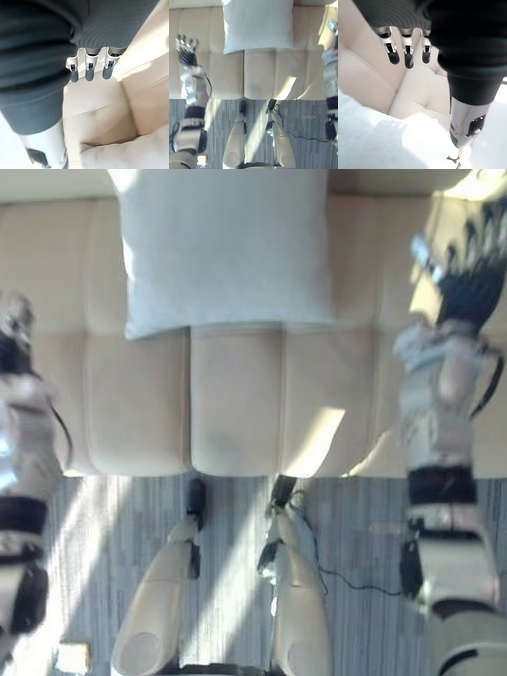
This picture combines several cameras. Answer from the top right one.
[request] Depth of the spot at pixel (414,26) minus depth of the spot at pixel (479,36), in centimetres? Use a full sentence.
[reply] The front-to-back separation from the spot at pixel (479,36) back to the spot at pixel (414,26) is 2.6 cm.
[request] Depth of the spot at pixel (391,90) minus depth of the spot at pixel (492,94), in centimetres? Use a full sentence.
[reply] The front-to-back separation from the spot at pixel (492,94) back to the spot at pixel (391,90) is 42.5 cm.
[request] Depth of the spot at pixel (397,91) minus depth of the spot at pixel (422,11), in centimetres? Use a full sentence.
[reply] The front-to-back separation from the spot at pixel (422,11) back to the spot at pixel (397,91) is 44.4 cm.
